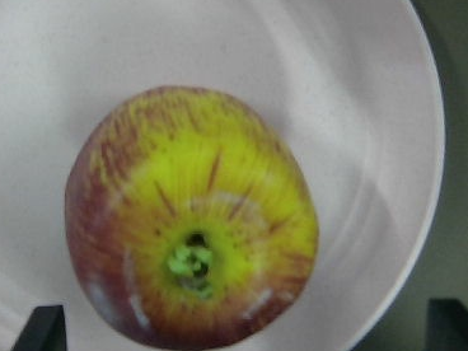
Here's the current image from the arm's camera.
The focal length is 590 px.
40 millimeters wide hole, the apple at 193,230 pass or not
no
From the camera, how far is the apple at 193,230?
15.2 centimeters
